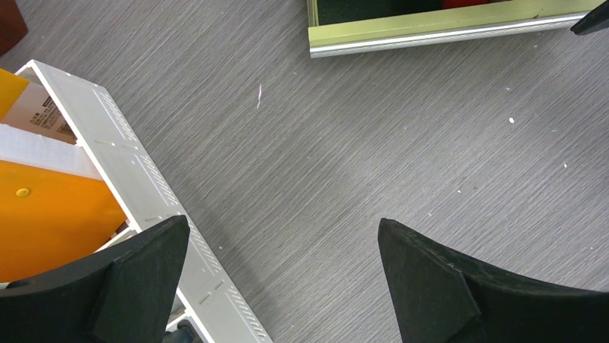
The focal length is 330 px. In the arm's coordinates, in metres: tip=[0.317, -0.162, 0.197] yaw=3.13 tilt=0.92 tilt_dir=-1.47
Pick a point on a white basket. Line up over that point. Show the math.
White basket: pixel (134, 174)
Where the gripper would land: (310, 208)
Gap right in the image ~ -0.156 m
Gap up in the image ~ 0.031 m
Image right, in the arm's axes = (cos(yaw), sin(yaw)) = (cos(3.13), sin(3.13)) = (-1.000, 0.012)
Image up, in the arm's axes = (-sin(yaw), cos(yaw)) = (-0.012, -1.000)
Move = gap right * image right + gap up * image up = -0.156 * (-1.000, 0.012) + 0.031 * (-0.012, -1.000) = (0.156, -0.033) m
Target = tip + move = (0.317, -0.162) + (0.156, -0.033) = (0.473, -0.195) m
Length of the move = sqrt(0.156**2 + (-0.033)**2) = 0.159 m
Lined up before the move (within 0.02 m)? 0.159 >= 0.02, so no
